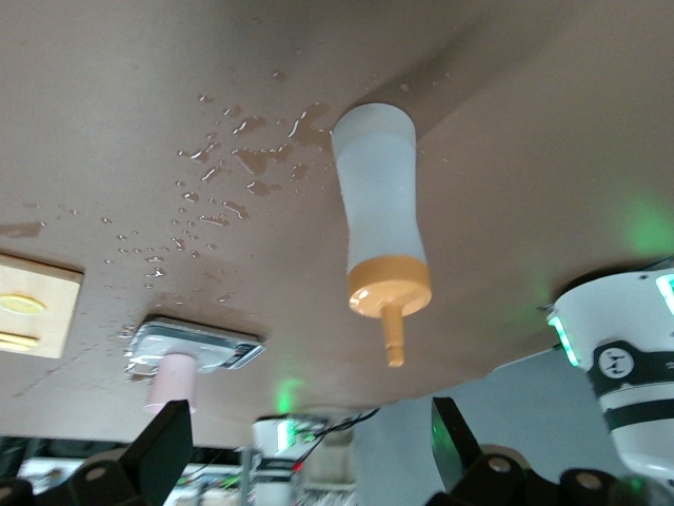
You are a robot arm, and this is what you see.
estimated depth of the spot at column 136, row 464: 112 mm
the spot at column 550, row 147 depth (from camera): 363 mm
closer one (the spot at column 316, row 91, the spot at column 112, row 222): The spot at column 316, row 91
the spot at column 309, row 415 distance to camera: 1289 mm
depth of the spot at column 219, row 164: 373 mm
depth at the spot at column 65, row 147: 350 mm
